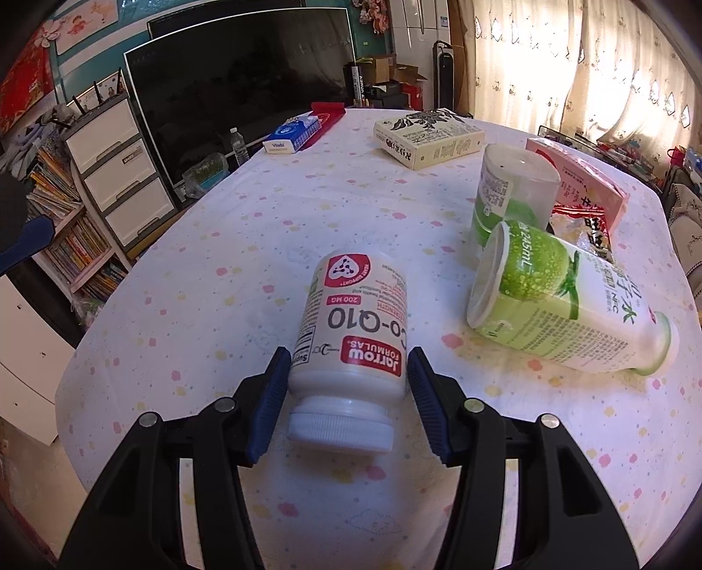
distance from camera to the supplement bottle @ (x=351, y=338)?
It's about 9.4 centimeters away.
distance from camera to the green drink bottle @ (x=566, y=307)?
It's about 8.3 centimeters away.
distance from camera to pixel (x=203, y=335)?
It's about 15.9 centimeters away.
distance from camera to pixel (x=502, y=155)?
It's about 12.8 centimeters away.
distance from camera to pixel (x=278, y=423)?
It's about 11.9 centimeters away.
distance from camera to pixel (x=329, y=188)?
It's about 25.3 centimeters away.
